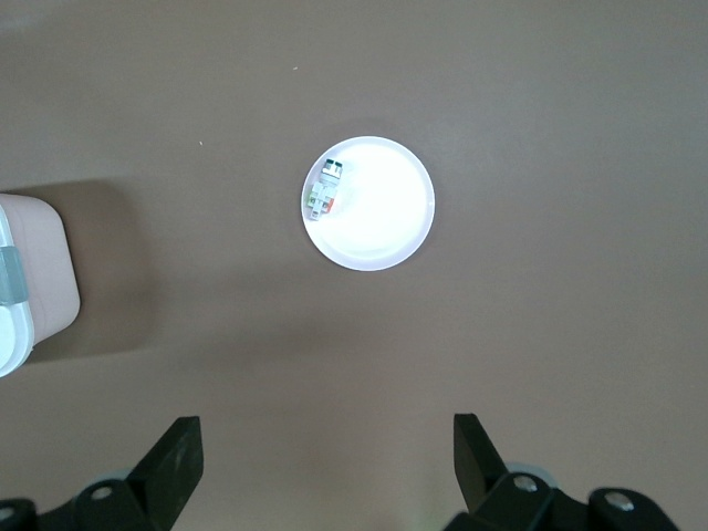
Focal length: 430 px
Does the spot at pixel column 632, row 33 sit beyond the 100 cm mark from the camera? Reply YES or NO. NO
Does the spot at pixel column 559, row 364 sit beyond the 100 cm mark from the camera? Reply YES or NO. NO
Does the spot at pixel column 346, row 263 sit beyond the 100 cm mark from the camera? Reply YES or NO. NO
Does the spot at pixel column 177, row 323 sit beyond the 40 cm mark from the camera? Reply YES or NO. YES
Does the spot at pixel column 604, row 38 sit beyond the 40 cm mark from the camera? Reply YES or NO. YES
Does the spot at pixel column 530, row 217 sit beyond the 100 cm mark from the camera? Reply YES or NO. NO
